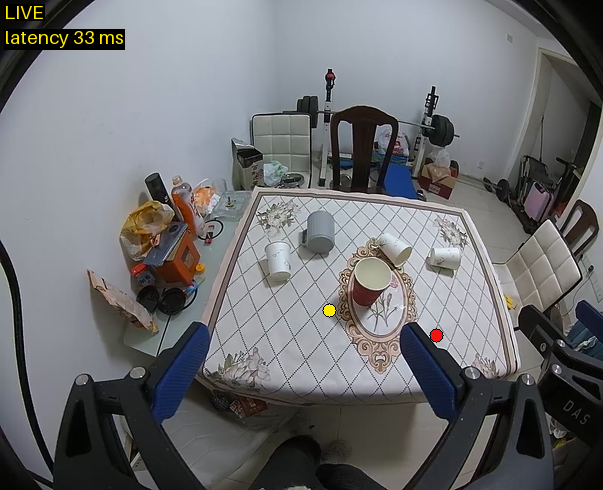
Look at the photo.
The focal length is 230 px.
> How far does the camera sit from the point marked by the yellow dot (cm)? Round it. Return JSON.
{"answer_cm": 57}
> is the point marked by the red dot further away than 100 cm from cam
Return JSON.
{"answer": false}
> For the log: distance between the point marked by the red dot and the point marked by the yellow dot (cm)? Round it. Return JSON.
{"answer_cm": 30}
